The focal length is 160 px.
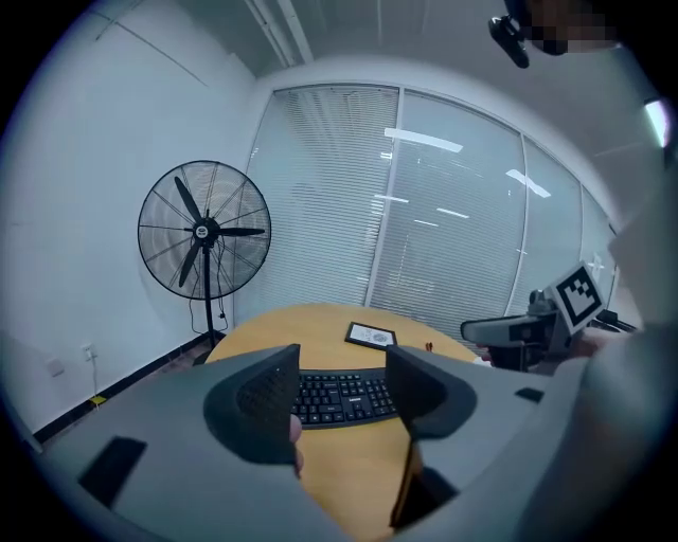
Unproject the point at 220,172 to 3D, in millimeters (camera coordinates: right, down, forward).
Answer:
(-648, -529, 653)

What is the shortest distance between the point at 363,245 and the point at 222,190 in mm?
883

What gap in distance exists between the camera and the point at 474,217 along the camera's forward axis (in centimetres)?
84.2

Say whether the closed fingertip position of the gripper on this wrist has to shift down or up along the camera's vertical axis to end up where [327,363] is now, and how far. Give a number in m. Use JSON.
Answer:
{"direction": "down", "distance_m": 0.221}

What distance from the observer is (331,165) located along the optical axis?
941 mm

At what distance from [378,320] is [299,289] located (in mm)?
590

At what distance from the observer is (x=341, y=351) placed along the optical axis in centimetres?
49.7

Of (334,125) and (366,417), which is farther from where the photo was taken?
(334,125)

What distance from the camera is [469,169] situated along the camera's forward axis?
2.605 ft

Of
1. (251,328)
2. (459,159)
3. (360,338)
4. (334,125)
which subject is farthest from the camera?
(334,125)

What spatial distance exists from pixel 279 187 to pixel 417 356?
48.49 inches

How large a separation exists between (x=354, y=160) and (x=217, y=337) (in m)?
1.891

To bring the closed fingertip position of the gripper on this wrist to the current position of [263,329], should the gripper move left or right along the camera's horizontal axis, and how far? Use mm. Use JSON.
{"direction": "left", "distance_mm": 291}

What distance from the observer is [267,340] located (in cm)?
47.1

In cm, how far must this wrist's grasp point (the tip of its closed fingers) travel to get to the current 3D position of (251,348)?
44.9

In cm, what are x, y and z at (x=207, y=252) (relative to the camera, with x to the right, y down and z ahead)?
(-79.0, -10.6, 77.1)

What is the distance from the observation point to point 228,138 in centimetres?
86.6

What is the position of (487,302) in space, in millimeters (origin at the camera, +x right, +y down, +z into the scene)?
(1042, 227, 898)

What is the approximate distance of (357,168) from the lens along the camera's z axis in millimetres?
920

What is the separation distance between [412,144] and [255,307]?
1651 millimetres

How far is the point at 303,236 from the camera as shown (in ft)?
3.410

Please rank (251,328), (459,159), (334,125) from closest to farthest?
1. (251,328)
2. (459,159)
3. (334,125)

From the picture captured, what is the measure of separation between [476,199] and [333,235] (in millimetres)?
992

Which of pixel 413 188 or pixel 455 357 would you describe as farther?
pixel 413 188

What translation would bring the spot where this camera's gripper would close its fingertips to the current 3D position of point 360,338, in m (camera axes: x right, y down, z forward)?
(0.064, 0.208, 0.475)

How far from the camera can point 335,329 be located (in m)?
0.633
